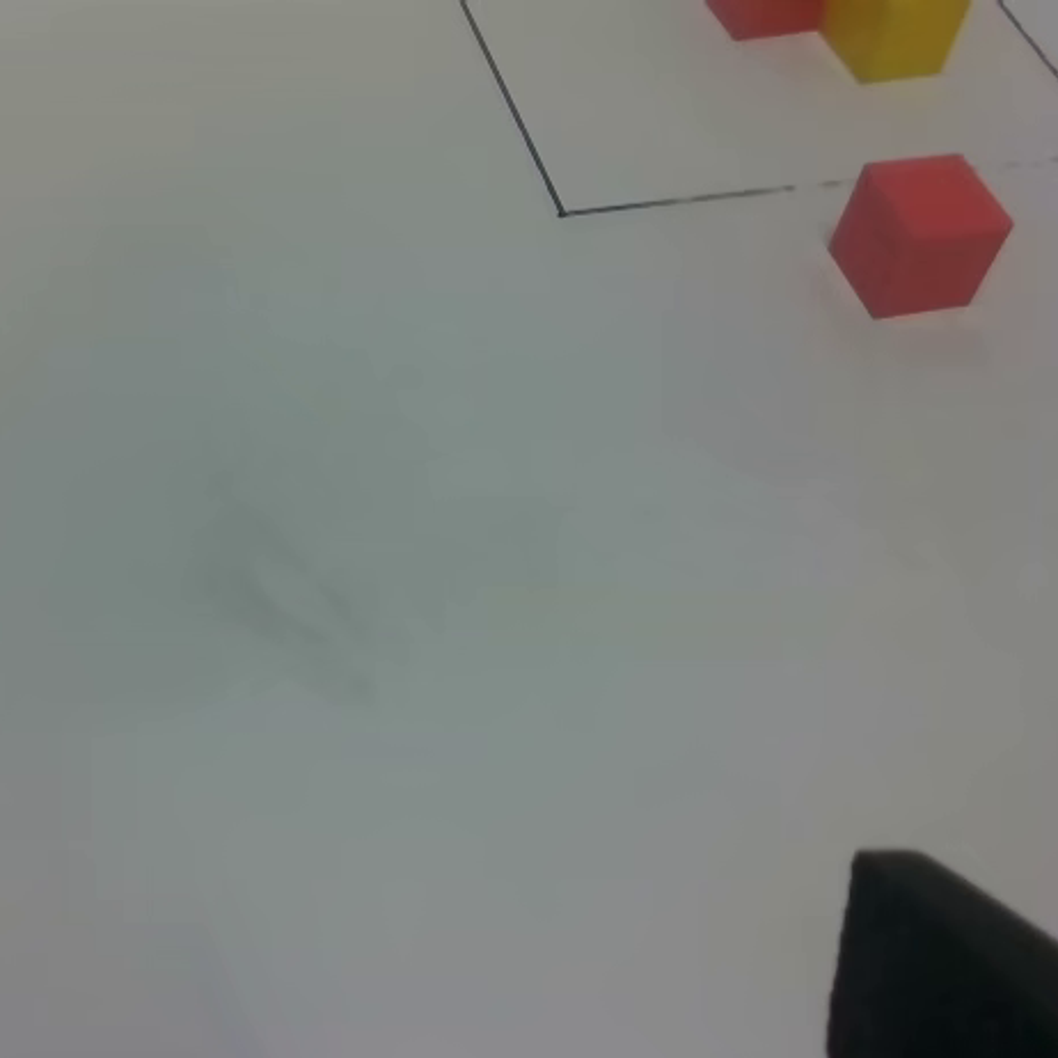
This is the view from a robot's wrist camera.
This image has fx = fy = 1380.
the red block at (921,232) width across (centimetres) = 5.9
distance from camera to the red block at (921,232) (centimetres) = 43.6
